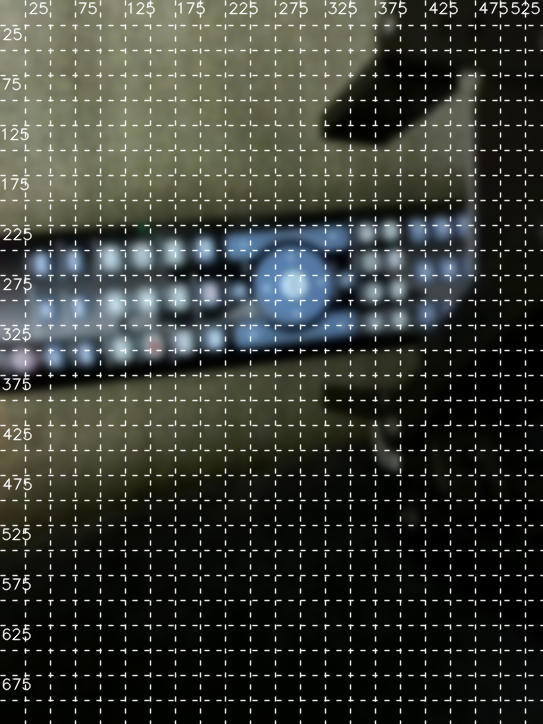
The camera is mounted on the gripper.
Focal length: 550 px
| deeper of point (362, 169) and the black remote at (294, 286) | Point (362, 169) |
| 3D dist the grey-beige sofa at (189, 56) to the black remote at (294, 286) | 9 cm |
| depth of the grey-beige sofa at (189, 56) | 19 cm |
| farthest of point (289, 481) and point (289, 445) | Point (289, 445) |
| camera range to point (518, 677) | 9 cm |
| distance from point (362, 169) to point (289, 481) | 12 cm |
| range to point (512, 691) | 9 cm |
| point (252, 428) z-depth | 20 cm |
